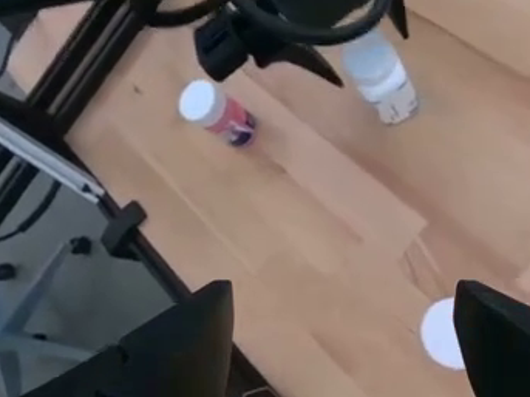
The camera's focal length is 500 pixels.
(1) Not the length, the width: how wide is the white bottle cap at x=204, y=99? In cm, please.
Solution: 4.0 cm.
